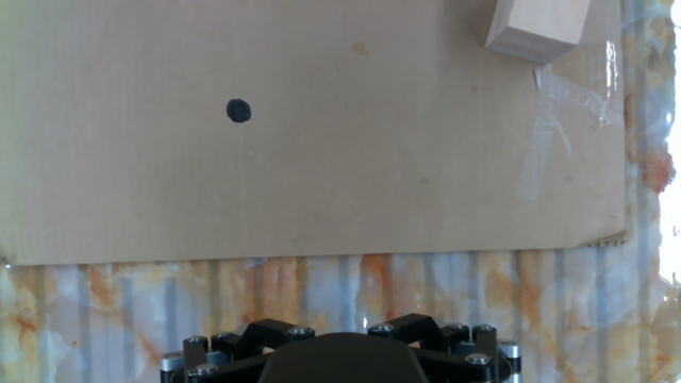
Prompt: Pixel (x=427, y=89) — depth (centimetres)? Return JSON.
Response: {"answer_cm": 44.0}

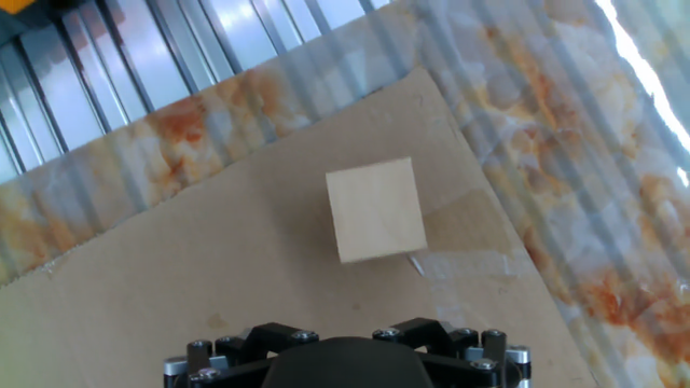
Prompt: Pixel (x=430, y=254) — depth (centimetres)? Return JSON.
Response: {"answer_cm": 38.0}

